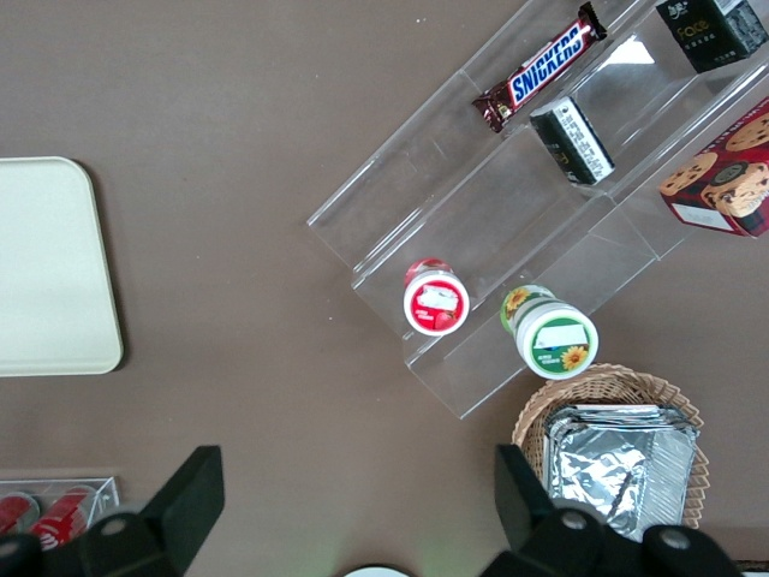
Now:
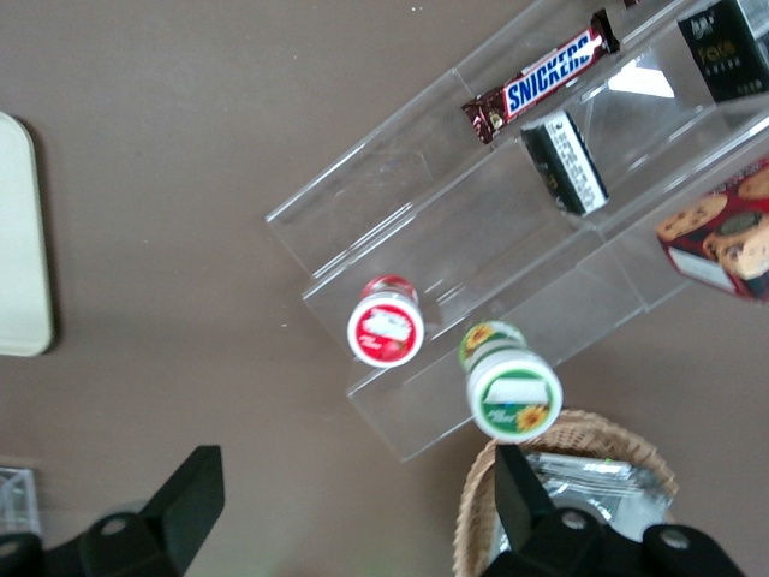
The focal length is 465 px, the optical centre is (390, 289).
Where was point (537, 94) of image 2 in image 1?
[538, 83]
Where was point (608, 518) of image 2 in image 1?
[644, 456]
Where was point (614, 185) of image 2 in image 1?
[617, 155]
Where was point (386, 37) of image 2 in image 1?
[396, 49]
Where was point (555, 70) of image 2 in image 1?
[552, 60]
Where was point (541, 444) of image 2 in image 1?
[576, 397]
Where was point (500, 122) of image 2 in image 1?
[508, 111]
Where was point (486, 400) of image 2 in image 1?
[535, 347]
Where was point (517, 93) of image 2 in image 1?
[520, 84]
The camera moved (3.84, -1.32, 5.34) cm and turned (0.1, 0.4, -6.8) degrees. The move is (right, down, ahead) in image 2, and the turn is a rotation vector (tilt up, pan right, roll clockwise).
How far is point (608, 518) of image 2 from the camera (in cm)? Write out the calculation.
In image 1: (644, 456)
Lens distortion: small
Corrected for the turn = (644, 456) rotated by (-0.1, -0.4, 6.8) degrees = (618, 485)
Disparity in y = 485 − 518 = -33 px
Pixels from centre = 485 − 289 = 196 px
Depth = (focal length × move down − pixels from centre × move ahead) / disparity = (465 × (-1.32) − 196 × 5.34) / (-33) = (-613.8 − 1046.64) / (-33) = -1660.44 / (-33) = 50.3 cm
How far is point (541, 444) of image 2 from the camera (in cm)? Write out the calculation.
In image 1: (576, 397)
Lens distortion: small
Corrected for the turn = (576, 397) rotated by (-0.1, -0.4, 6.8) degrees = (558, 419)
Disparity in y = 419 − 444 = -25 px
Pixels from centre = 419 − 289 = 130 px
Depth = (focal length × move down − pixels from centre × move ahead) / disparity = (465 × (-1.32) − 130 × 5.34) / (-25) = (-613.8 − 694.2) / (-25) = -1308 / (-25) = 52.3 cm
